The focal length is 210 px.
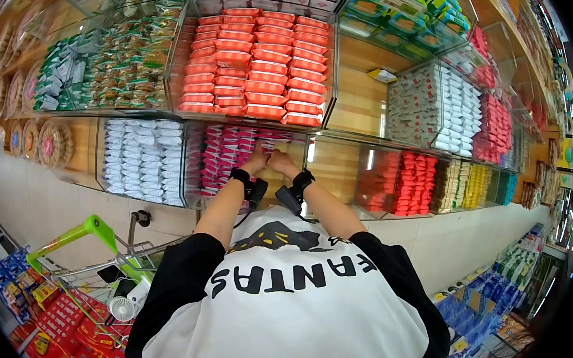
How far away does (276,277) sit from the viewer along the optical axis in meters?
0.214

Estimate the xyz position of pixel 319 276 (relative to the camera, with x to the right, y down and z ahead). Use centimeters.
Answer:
(3.9, 11.0, 21.7)

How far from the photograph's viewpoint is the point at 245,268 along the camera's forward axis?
221mm

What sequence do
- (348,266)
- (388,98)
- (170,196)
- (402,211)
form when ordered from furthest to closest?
(402,211)
(388,98)
(170,196)
(348,266)

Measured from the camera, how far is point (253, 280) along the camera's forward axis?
0.677 ft

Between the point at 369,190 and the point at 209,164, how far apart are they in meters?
0.558

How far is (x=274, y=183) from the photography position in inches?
29.92

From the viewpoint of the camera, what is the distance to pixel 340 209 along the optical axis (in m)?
0.387

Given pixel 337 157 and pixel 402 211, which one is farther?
pixel 337 157

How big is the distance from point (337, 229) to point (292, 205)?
0.391 ft

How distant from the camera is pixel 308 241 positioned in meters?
0.336

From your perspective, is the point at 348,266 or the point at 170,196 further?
the point at 170,196

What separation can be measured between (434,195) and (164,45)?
986 millimetres

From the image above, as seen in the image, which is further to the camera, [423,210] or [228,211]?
[423,210]

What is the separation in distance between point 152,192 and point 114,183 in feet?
0.462

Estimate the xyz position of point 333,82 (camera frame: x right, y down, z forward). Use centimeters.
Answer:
(8.7, -17.1, 33.8)

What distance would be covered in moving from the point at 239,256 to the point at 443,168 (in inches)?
37.24

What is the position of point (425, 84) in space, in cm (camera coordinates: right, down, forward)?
(38.0, -24.1, 42.8)

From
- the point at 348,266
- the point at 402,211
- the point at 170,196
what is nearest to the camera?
the point at 348,266

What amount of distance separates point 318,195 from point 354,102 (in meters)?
0.348

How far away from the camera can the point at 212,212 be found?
13.56 inches

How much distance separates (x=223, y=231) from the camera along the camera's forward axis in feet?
1.122

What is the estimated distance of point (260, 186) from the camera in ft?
1.595
